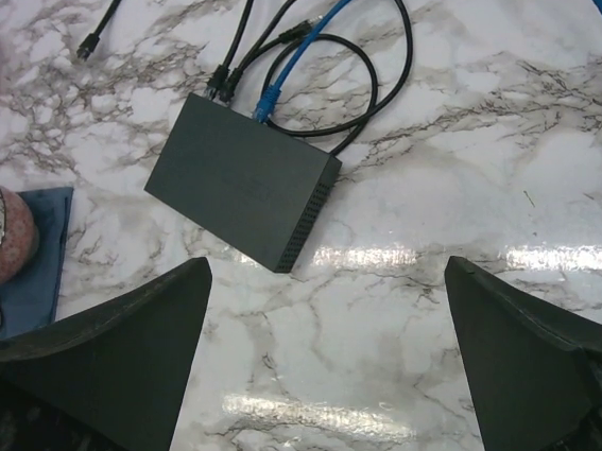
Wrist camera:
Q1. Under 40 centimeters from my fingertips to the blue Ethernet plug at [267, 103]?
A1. Yes

